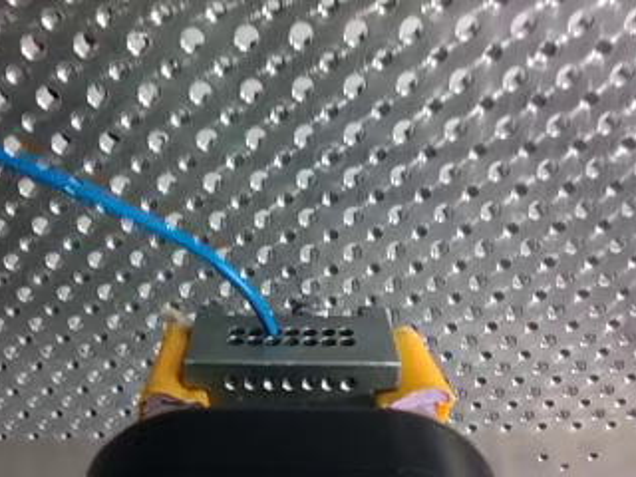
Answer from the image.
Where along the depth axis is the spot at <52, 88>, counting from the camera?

23.0 cm

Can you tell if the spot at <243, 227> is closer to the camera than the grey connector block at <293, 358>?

No

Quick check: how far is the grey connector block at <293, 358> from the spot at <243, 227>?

16.1 cm

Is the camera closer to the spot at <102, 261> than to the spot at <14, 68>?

No

